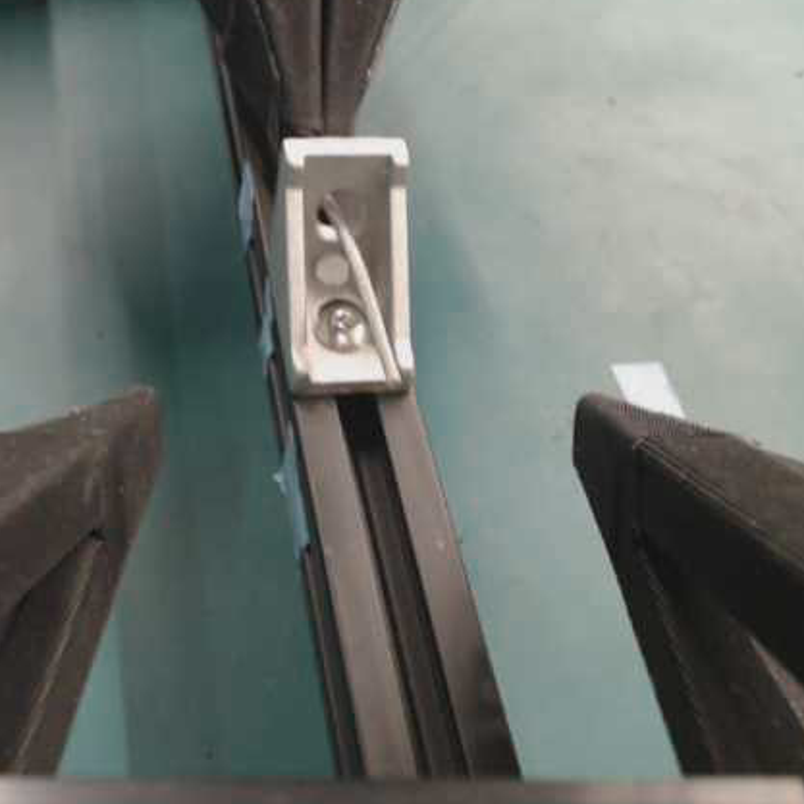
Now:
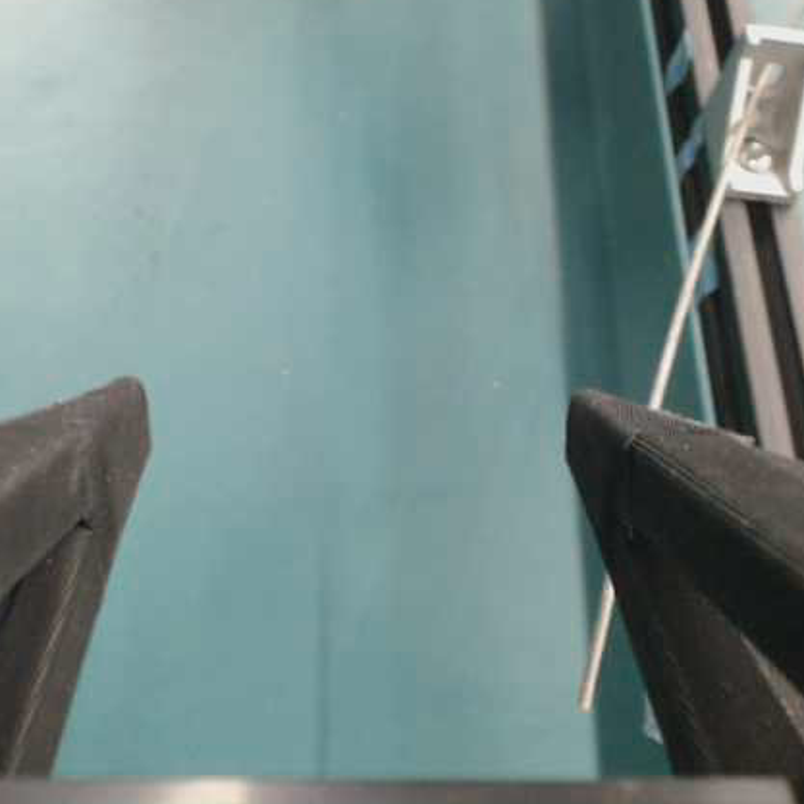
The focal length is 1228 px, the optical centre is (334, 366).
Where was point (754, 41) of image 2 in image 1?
[297, 161]
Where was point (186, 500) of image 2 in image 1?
out of view
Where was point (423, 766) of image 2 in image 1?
out of view
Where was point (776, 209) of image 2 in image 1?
[383, 402]
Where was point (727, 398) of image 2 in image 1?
[338, 723]
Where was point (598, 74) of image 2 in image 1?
[174, 236]
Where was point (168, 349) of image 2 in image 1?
out of view
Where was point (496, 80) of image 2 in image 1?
[28, 265]
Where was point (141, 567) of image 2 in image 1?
out of view
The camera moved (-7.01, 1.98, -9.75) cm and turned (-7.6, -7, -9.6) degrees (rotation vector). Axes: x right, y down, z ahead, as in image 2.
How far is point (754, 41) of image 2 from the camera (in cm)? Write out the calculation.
Same point in image 1: (297, 161)
Lens distortion: small
With the camera's turn undone = (297, 161) rotated by (7.6, 7, 9.6) degrees = (498, -3)
Parallax in x = 498 - 754 = -256 px
Pixels from centre = 498 - 334 = 164 px
Depth = (focal length * move right - pixels from centre * move ahead) / parallax = (1228 * (-7.01) - 164 * (-9.75)) / (-256) = (-8608.28 - (-1599)) / (-256) = -7009.28 / (-256) = 27.4 cm
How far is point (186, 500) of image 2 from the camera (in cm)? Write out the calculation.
Same point in image 1: out of view, so can't triangulate
Depth by eye ≈ 26.3 cm
